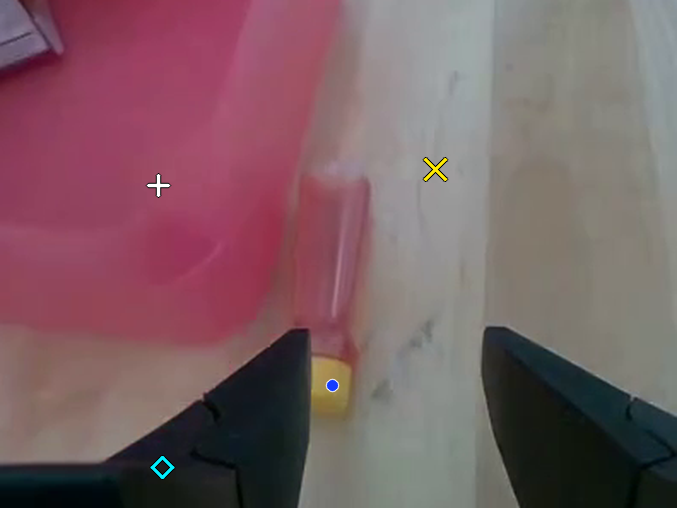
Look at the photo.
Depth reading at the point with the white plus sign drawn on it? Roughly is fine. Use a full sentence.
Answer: From the lens, the point with the white plus sign drawn on it is about 0.18 meters away.
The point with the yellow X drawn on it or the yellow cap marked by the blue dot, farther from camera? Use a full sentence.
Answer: Of the point with the yellow X drawn on it and the yellow cap marked by the blue dot, the camera is farther from the point with the yellow X drawn on it.
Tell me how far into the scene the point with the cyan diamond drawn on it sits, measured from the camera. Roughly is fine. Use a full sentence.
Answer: The camera sees the point with the cyan diamond drawn on it at a depth of 0.04 meters.
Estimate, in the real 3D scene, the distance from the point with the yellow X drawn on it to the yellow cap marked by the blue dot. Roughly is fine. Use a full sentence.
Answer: From the point with the yellow X drawn on it to the yellow cap marked by the blue dot it is 0.08 meters.
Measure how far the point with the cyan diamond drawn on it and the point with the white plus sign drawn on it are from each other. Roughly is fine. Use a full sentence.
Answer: As the crow flies, the point with the cyan diamond drawn on it to the point with the white plus sign drawn on it is 0.15 meters.
